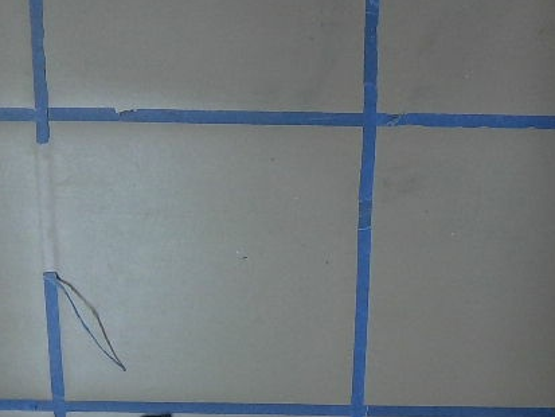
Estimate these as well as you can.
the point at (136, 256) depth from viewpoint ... 0.503m
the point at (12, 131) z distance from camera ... 0.486m
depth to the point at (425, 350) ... 0.509m
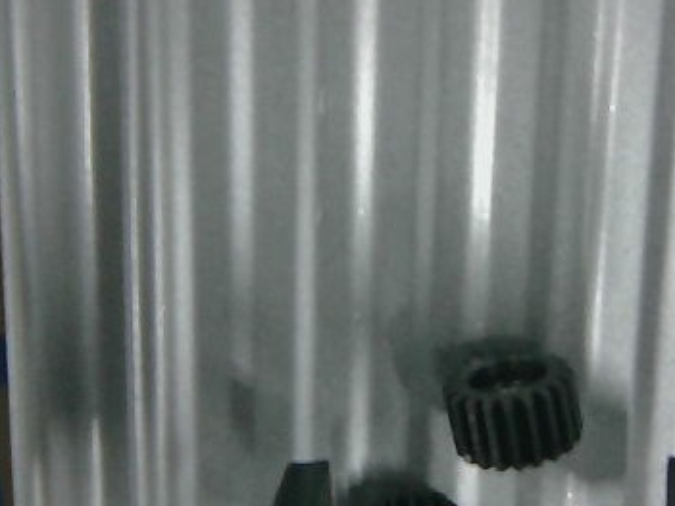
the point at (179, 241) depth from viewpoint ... 0.159m
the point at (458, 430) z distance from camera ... 0.150m
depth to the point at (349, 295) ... 0.161m
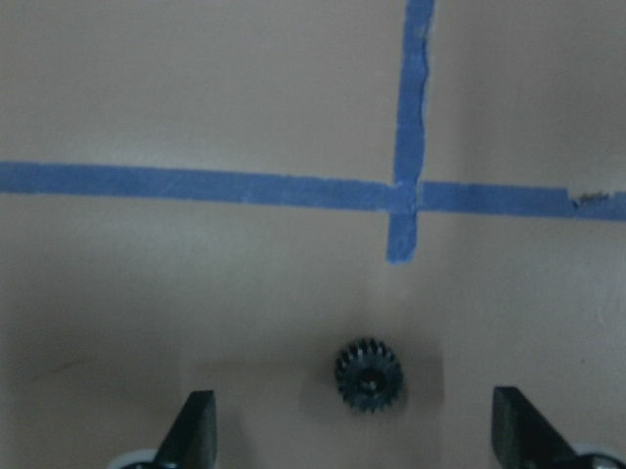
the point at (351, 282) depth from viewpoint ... 0.154m
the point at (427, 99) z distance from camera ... 0.149m
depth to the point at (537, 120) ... 0.151m
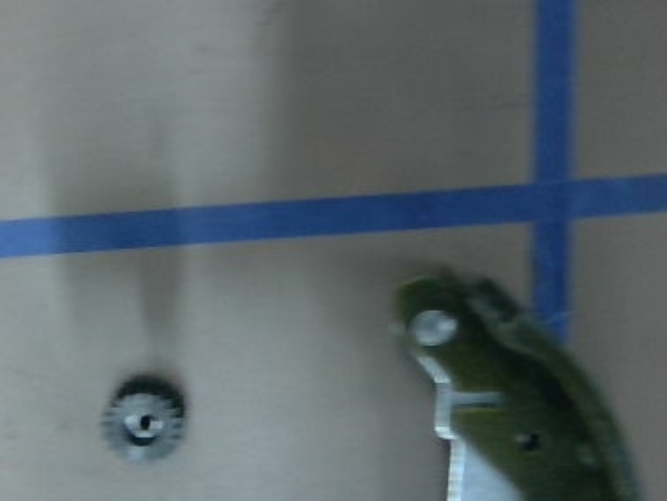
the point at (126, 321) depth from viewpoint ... 0.215m
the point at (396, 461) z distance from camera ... 0.232m
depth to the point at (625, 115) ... 0.213m
